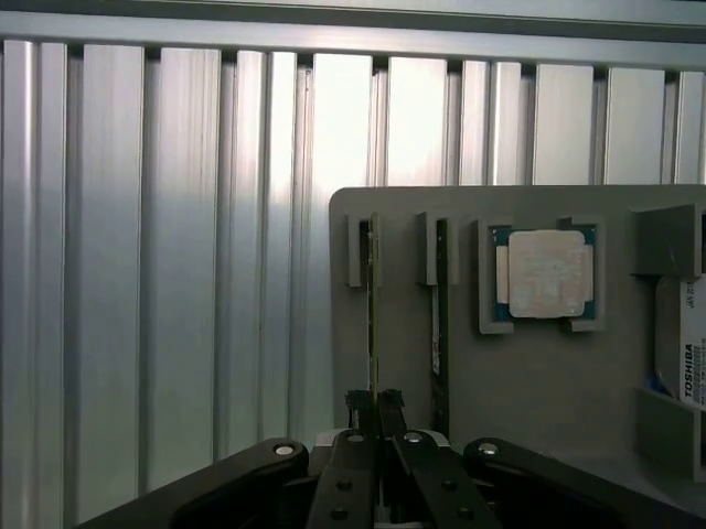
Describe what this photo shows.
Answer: A black robotic gripper reaches in from the bottom toward a grey holder carrying computer parts, including two thin upright circuit boards, a processor chip and a partly visible Toshiba drive. Behind and to the left is a ridged, shiny metal surface.
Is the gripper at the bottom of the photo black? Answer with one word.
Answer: Yes
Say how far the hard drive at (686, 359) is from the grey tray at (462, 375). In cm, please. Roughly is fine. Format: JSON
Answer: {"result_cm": 10}
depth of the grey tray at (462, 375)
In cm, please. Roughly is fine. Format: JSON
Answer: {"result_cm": 22}
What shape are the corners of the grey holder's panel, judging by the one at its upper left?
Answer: Rounded
